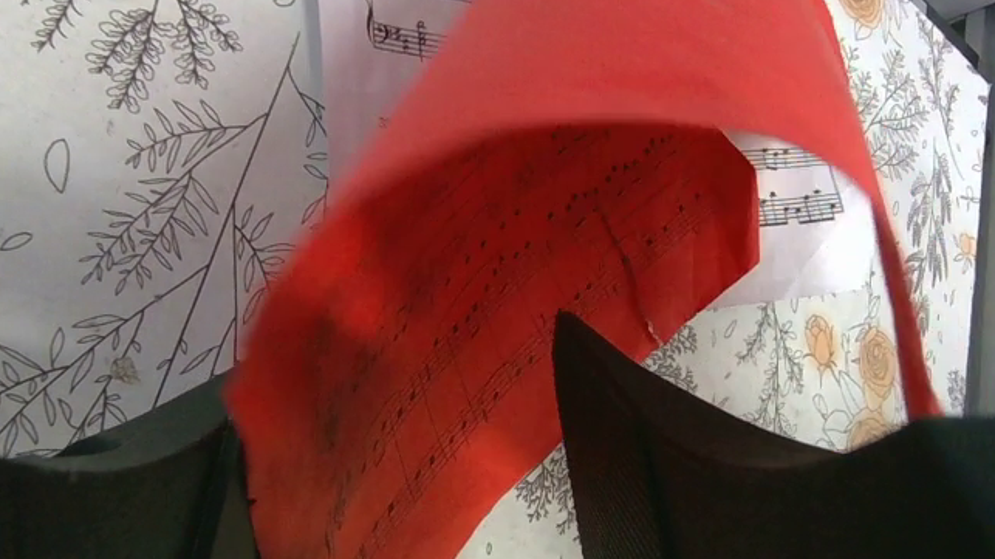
**Question:** Is the red paper music sheet at 548,189 leftwards compared to the claw? Answer in JSON.
**Answer:** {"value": false}

**Question:** After a 0.7 in push forward along its pointing axis, is the end effector still shy of the red paper music sheet at 548,189? Answer in JSON.
**Answer:** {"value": true}

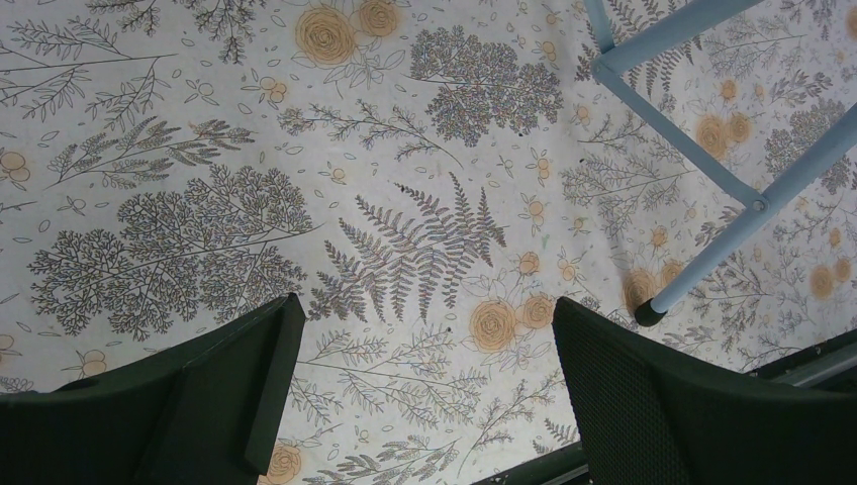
**Question:** Is the floral cloth at 373,156 leftwards compared to the claw? Answer in JSON.
**Answer:** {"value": true}

**Question:** After a 6 in push forward along its pointing axis, is the end effector still shy of the pale blue tripod leg at 837,140? Answer in JSON.
**Answer:** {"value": false}

